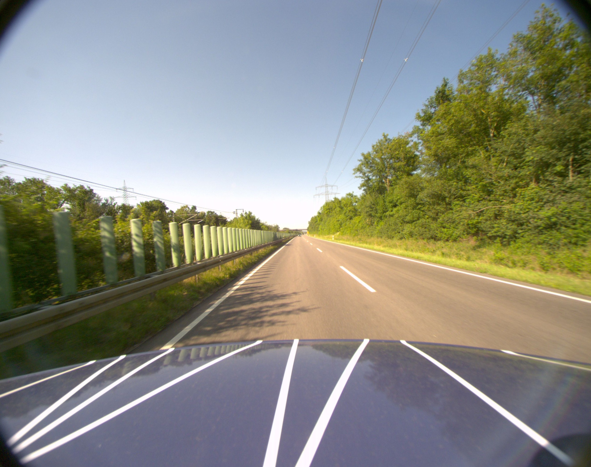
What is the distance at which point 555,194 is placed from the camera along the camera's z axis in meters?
8.40

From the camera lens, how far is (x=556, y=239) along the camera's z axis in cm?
769

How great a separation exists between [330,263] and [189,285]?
23.1 ft

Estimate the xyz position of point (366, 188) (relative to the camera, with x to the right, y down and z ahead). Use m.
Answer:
(10.03, -6.75, 29.90)

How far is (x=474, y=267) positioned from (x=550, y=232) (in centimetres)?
282

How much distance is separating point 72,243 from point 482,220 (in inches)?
657

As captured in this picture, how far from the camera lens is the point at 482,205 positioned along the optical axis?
37.8 feet

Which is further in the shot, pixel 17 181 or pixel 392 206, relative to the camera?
pixel 17 181

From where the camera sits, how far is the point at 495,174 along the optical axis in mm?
10293

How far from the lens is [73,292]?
4705 millimetres

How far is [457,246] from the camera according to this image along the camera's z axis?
43.2 ft

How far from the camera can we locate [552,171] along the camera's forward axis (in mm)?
8362

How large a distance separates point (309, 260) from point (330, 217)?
6066 cm

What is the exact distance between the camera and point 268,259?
45.1 ft

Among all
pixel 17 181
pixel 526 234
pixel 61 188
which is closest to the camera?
pixel 526 234

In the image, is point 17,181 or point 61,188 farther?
point 17,181

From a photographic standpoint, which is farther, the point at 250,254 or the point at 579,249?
the point at 250,254

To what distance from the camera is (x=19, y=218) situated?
4722 mm

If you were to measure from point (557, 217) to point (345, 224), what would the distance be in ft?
128

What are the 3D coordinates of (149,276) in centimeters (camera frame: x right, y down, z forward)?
(-560, 155, 787)

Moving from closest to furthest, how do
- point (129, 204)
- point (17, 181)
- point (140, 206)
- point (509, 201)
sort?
point (509, 201) < point (17, 181) < point (129, 204) < point (140, 206)

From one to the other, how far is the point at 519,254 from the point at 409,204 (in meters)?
10.3

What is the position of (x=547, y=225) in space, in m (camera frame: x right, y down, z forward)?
(9.45, -0.38, 7.82)
